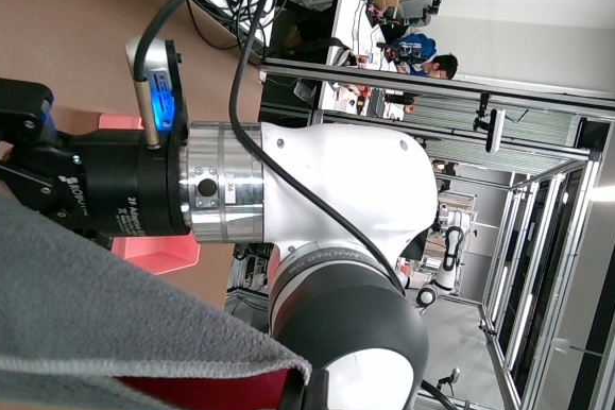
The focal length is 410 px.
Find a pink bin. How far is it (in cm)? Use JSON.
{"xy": [157, 254], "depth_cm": 104.3}
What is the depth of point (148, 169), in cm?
32.4
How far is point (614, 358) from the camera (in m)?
1.136
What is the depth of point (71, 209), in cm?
32.2
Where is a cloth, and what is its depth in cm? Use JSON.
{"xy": [94, 334], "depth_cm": 16.0}
